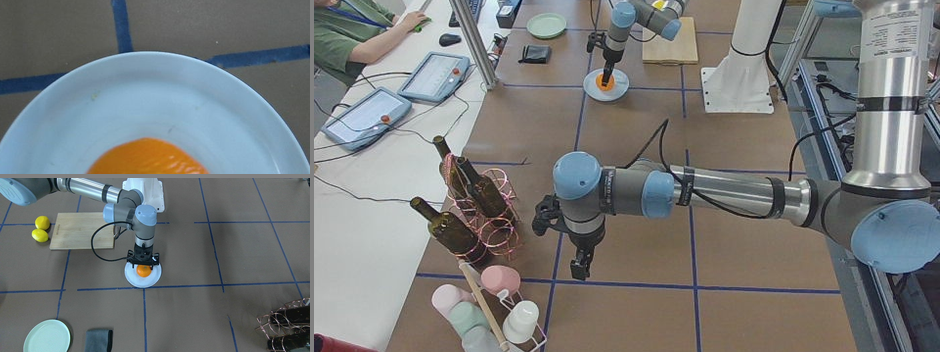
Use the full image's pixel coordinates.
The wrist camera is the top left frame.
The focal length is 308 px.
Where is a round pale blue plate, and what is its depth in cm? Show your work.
Position in the image: (248, 117)
Edge pixels: (6, 134), (292, 134)
Size in pixels = 292 - 6 = 286 px
Physical size ≈ 16.8 cm
Depth = focal length · physical size / size in pixels = 308 · 16.8 / 286 = 18.1 cm
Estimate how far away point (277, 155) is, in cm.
18.6
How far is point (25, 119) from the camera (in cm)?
17.9
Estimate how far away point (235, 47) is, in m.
0.211
